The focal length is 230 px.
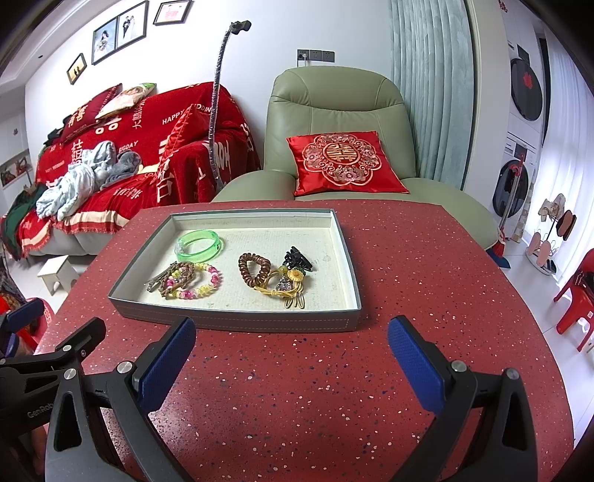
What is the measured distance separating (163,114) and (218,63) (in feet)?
2.99

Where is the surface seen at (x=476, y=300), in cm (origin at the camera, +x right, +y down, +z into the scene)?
(26.2, 6.7, 23.8)

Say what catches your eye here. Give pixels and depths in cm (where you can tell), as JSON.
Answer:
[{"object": "yellow corded charm", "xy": [286, 285], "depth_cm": 26.8}, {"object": "brown spiral hair tie", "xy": [254, 269]}, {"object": "green armchair", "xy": [334, 148], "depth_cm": 81.9}, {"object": "grey tray", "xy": [237, 320], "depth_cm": 21.2}, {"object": "green bangle", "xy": [200, 246]}]

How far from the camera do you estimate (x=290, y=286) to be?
26.8cm

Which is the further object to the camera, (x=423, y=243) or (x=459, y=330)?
(x=423, y=243)

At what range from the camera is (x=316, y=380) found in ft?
0.60

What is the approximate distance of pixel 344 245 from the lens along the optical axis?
11.41 inches

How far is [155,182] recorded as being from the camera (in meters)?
0.88

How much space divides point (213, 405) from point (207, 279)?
6.52 inches

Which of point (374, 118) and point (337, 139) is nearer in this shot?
point (337, 139)

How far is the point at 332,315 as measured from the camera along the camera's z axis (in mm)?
205

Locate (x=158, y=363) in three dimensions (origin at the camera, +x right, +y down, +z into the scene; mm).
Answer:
(-47, 40, 65)

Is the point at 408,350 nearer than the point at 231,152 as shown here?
Yes

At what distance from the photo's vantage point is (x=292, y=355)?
8.07 inches

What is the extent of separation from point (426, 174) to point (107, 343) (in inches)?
53.59

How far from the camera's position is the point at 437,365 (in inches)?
2.40

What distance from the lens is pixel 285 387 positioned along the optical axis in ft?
0.58

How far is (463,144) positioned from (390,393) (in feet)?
3.67
